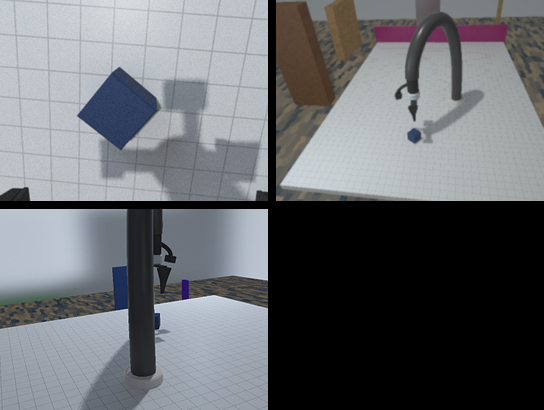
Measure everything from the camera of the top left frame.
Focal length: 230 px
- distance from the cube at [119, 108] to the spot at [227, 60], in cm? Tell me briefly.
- roughly 11.2 centimetres
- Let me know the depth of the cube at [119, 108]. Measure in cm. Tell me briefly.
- The depth is 18.5 centimetres.
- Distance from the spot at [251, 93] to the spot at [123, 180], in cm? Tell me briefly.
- Roughly 16.0 centimetres in a straight line.
